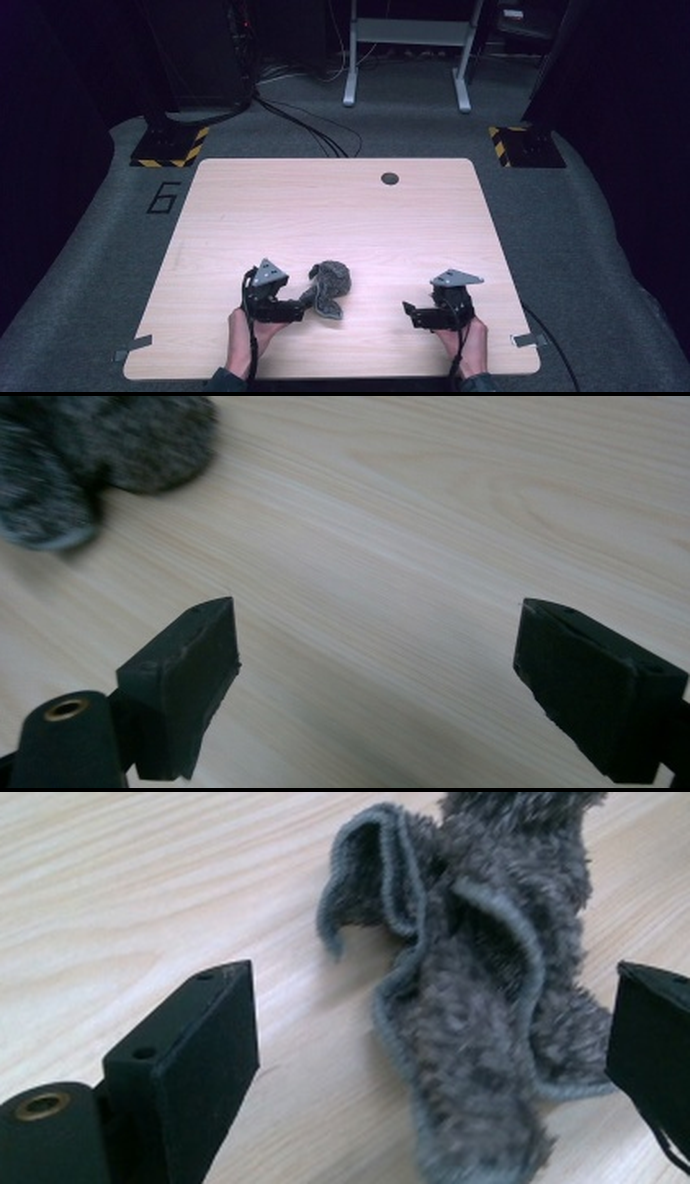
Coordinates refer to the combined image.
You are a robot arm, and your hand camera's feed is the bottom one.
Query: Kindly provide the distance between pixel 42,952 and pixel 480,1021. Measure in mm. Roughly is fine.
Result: 150
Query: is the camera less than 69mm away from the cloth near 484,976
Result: Nope
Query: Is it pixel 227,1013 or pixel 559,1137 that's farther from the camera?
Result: pixel 559,1137
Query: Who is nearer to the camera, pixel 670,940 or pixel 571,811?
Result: pixel 571,811
